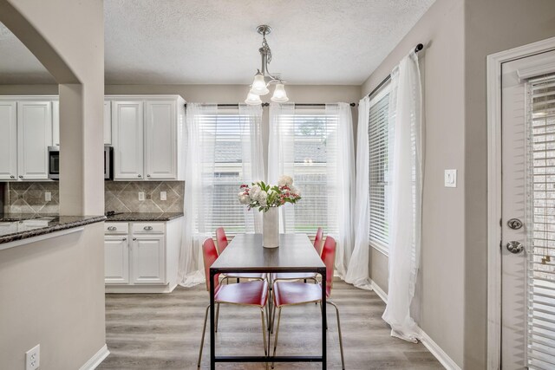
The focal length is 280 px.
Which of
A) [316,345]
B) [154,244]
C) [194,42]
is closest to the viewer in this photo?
[316,345]

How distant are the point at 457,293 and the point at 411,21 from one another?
221 centimetres

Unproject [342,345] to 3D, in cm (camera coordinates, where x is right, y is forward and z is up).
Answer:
(47, 204, -118)

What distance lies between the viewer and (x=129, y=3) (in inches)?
85.0

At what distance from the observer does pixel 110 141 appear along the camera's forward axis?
3.52 m

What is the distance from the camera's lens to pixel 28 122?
3.47m

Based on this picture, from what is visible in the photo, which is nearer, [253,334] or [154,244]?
[253,334]

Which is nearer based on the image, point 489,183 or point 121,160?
point 489,183

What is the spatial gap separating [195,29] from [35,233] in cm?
205

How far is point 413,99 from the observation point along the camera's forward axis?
91.8 inches

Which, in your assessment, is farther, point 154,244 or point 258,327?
point 154,244

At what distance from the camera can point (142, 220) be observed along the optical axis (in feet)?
10.6

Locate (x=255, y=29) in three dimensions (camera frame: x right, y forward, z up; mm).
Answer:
(-200, 2518, 1400)

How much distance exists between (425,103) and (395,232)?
43.9 inches

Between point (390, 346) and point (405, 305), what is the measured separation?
35 centimetres

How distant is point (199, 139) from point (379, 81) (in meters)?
2.36

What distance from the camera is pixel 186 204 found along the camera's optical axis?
12.2ft

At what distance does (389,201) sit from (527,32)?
1684mm

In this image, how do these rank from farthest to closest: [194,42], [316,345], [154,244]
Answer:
[154,244] → [194,42] → [316,345]

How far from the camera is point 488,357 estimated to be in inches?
67.7

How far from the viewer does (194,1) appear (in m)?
2.13

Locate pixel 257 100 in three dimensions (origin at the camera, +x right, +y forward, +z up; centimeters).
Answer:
(-18, 246, 74)

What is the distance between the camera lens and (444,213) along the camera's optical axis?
6.70 ft
